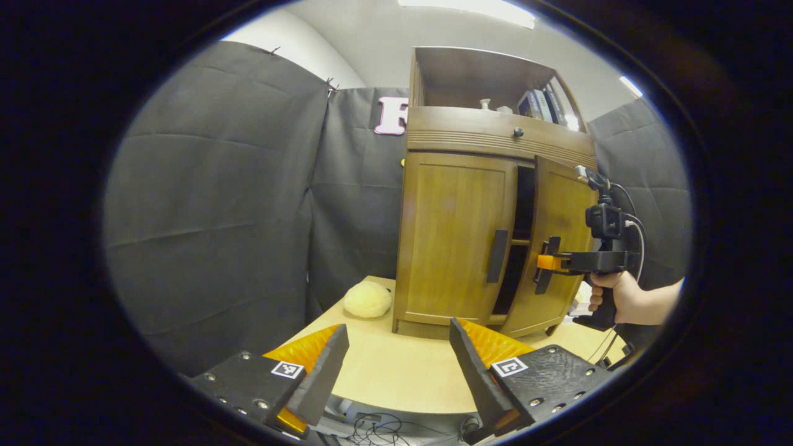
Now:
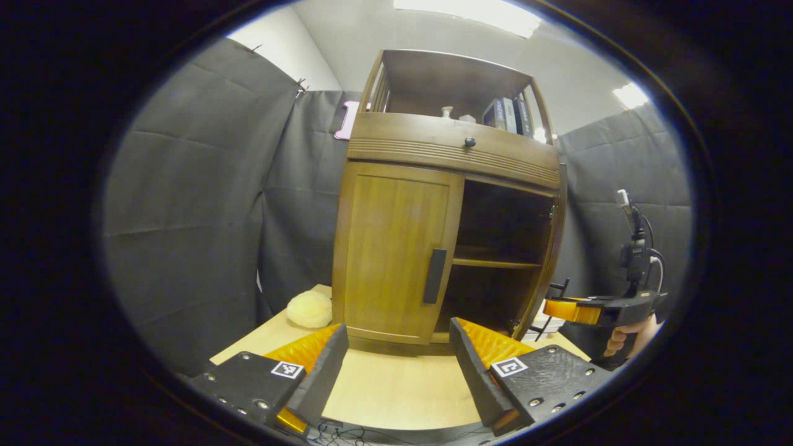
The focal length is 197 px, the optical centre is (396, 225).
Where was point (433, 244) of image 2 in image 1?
[494, 226]
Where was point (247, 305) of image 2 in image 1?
[296, 301]
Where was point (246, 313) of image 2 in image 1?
[295, 309]
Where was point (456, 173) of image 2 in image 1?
[509, 160]
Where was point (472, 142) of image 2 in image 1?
[520, 132]
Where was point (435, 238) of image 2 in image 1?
[495, 220]
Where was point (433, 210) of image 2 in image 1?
[492, 195]
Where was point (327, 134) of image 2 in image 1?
[367, 129]
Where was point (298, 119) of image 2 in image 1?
[336, 117]
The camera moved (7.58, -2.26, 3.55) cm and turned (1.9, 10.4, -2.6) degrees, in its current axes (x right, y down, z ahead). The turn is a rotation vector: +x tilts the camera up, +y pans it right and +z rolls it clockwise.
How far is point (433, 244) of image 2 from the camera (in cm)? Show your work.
Same point in image 1: (494, 226)
Lens distortion: too large to triangulate
Estimated depth ~ 48.4 cm
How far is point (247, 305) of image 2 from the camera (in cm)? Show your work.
Same point in image 1: (296, 301)
Lens distortion: too large to triangulate
Estimated depth ~ 76.3 cm
